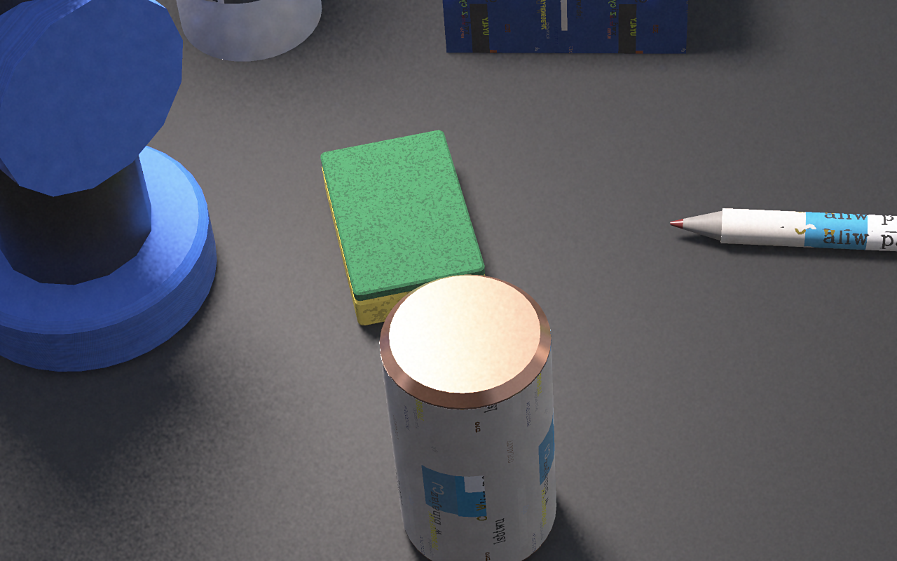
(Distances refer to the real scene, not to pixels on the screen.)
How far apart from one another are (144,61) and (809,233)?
0.32m

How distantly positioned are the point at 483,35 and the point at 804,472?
11.96 inches

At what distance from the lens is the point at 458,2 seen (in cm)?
102.5

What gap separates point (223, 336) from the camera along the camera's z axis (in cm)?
93.5

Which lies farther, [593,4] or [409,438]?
[593,4]

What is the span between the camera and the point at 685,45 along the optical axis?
3.400ft

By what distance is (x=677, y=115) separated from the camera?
39.87 inches

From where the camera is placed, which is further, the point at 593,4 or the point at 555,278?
the point at 593,4

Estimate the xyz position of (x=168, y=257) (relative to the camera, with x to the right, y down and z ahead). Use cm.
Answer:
(-12.8, -1.0, 92.2)

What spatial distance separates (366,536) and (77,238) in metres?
0.18

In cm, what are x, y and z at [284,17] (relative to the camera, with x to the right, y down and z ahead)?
(-8.5, -13.6, 104.3)

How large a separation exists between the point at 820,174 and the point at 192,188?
0.30m

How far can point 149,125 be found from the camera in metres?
0.86

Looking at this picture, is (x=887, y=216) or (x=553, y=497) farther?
(x=887, y=216)

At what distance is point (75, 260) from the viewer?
2.964 ft

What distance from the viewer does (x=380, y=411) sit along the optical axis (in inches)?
35.48

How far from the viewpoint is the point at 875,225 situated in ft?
3.07
